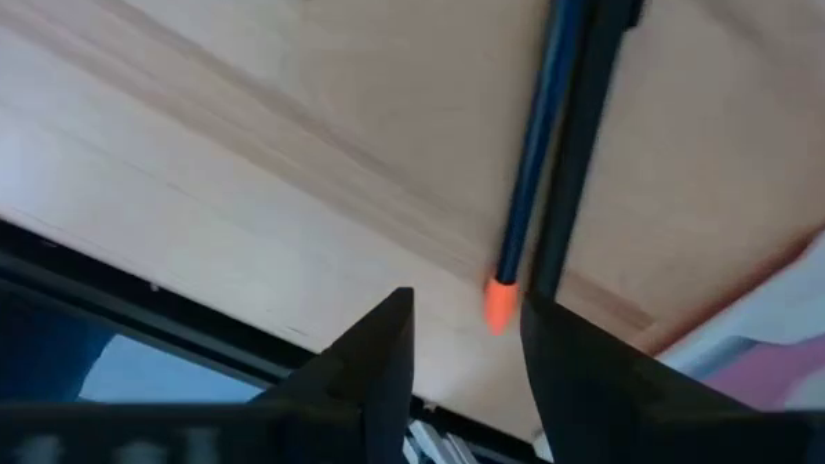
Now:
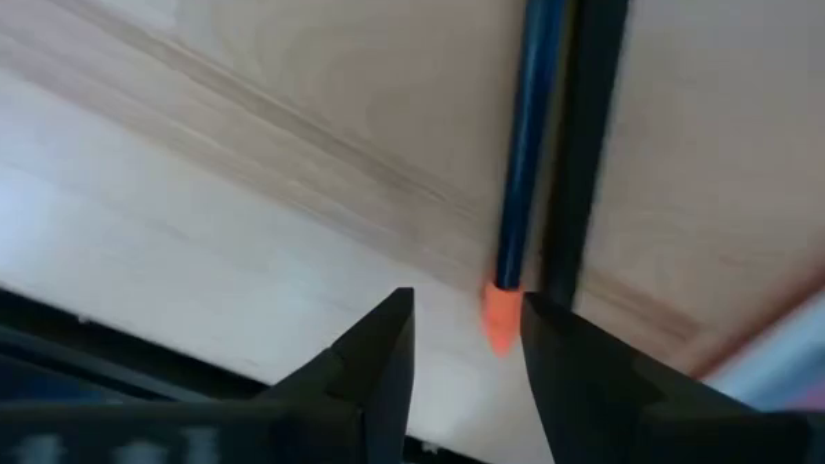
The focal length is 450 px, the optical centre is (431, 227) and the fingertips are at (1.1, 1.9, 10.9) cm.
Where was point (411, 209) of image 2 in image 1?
[428, 214]
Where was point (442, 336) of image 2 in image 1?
[444, 315]
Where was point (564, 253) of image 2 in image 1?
[550, 258]
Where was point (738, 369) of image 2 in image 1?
[677, 353]
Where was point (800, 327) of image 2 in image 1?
[726, 324]
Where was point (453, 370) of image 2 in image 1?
[453, 343]
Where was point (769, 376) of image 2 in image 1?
[698, 359]
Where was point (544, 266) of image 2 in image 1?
[533, 266]
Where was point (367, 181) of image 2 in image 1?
[393, 190]
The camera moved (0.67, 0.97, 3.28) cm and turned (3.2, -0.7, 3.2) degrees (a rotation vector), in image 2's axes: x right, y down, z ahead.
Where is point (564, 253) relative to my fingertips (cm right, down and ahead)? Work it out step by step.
Match in image 1: (550, 258)
Lens distortion: small
Without the rotation = (550, 258) rotated by (-3.2, 0.7, -3.2) degrees = (559, 277)
Disparity in y = 277 − 253 = 24 px
Pixels from centre = 277 − 227 = 50 px
Depth = (focal length × move down − pixels from centre × move ahead) / disparity = (450 × 0.97 − 50 × 3.28) / 24 = (436.5 − 164) / 24 = 272.5 / 24 = 11.4 cm
Right of the camera = (x − centre x) × depth / focal length = (564 − 431) × 11.4 / 450 = 3.4 cm
Down from the camera = (y − centre y) × depth / focal length = (253 − 227) × 11.4 / 450 = 0.7 cm
Offset = (right, down, depth) − fingertips = (3.4, 0.7, 11.4) − (1.1, 1.9, 10.9) = (2.3, -1.2, 0.5) cm
Is that point where the fingertips would close? maybe
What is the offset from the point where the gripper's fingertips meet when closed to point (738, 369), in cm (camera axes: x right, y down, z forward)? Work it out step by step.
Match in image 1: (677, 353)
Lens distortion: small
Without the rotation = (677, 353) rotated by (-3.2, 0.7, -3.2) degrees = (696, 367)
Disparity in x = 696 − 738 = -42 px
Pixels from centre = 696 − 431 = 265 px
Depth = (focal length × move right − pixels from centre × move ahead) / disparity = (450 × 0.67 − 265 × 3.28) / (-42) = (301.5 − 869.2) / (-42) = -567.7 / (-42) = 13.5 cm
Right of the camera = (x − centre x) × depth / focal length = (738 − 431) × 13.5 / 450 = 9.2 cm
Down from the camera = (y − centre y) × depth / focal length = (369 − 227) × 13.5 / 450 = 4.3 cm
Offset = (right, down, depth) − fingertips = (9.2, 4.3, 13.5) − (1.1, 1.9, 10.9) = (8.1, 2.4, 2.6) cm
Is that point where the fingertips would close? no
